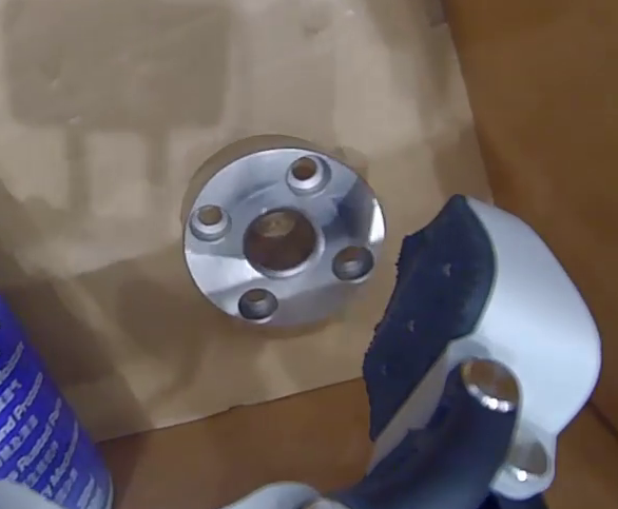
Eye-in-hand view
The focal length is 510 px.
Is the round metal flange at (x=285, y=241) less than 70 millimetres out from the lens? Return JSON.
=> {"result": false}
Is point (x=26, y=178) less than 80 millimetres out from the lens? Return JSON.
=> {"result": false}
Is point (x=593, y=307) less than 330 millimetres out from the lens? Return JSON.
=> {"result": true}
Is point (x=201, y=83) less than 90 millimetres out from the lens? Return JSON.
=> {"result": false}
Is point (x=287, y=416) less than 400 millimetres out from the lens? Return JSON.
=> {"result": true}
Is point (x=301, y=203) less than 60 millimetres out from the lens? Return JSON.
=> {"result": false}
